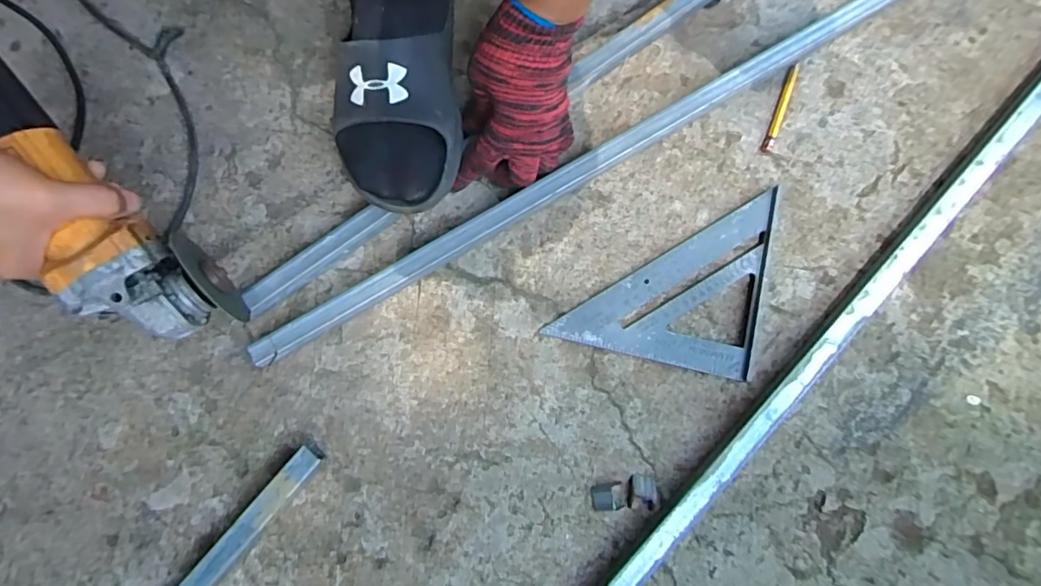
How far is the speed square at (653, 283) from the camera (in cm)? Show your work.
Edge pixels: (539, 330), (756, 329)
Real size across the view ≈ 19.4 cm
Size in the image = √((756 − 539)² + (330 − 329)²) = 217 px
Focal length ≈ 540 px
Distance = focal length × real size / size in the image = 540 × 19.4 / 217 = 48.3 cm
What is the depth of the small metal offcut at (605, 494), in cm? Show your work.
Edge pixels: (591, 504), (624, 504)
Real size across the view ≈ 2.8 cm
Size in the image = 624 − 591 = 33 px
Distance = focal length × real size / size in the image = 540 × 2.8 / 33 = 45.8 cm
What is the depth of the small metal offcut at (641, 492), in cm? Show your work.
Edge pixels: (648, 475), (648, 510)
Real size across the view ≈ 2.9 cm
Size in the image = 510 − 475 = 35 px
Distance = focal length × real size / size in the image = 540 × 2.9 / 35 = 44.7 cm
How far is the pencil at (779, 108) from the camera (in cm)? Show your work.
Edge pixels: (797, 63), (765, 152)
Real size across the view ≈ 9.0 cm
Size in the image = √((797 − 765)² + (152 − 63)²) = 95 px
Distance = focal length × real size / size in the image = 540 × 9.0 / 95 = 51.2 cm
